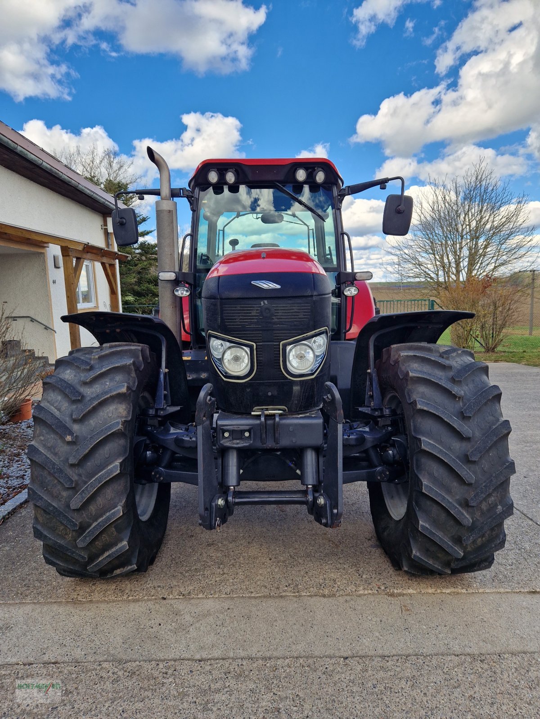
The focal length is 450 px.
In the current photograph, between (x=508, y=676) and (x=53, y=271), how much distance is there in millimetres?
11344

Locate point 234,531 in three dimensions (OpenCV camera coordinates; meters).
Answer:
(-0.24, 1.14, 3.01)

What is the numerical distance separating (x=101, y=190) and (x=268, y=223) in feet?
40.1

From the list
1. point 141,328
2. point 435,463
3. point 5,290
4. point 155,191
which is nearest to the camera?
point 435,463

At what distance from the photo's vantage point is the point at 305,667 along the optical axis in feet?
5.94

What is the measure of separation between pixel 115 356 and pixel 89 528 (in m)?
0.82

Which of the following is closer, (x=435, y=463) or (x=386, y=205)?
(x=435, y=463)

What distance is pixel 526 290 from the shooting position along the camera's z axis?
46.3 ft

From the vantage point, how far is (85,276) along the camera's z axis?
41.8 feet

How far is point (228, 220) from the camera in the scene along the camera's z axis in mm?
3420

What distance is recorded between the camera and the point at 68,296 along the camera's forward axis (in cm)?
958

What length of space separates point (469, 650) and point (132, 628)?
1.47 metres

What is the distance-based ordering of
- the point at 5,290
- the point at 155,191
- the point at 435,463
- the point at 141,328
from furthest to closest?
the point at 5,290 → the point at 155,191 → the point at 141,328 → the point at 435,463

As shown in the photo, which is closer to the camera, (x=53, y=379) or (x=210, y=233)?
(x=53, y=379)

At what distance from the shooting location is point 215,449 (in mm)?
2201

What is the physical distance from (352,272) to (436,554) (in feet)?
6.62

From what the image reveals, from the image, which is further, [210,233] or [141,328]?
[210,233]

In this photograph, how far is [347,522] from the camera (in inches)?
123

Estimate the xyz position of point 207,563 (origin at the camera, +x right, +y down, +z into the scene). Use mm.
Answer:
(-361, 1173, 2604)

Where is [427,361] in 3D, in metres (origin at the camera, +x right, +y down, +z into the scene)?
(0.79, 0.01, 2.26)

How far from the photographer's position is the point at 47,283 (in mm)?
10398

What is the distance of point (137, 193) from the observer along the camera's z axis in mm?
3273

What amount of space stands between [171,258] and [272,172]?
0.93 m
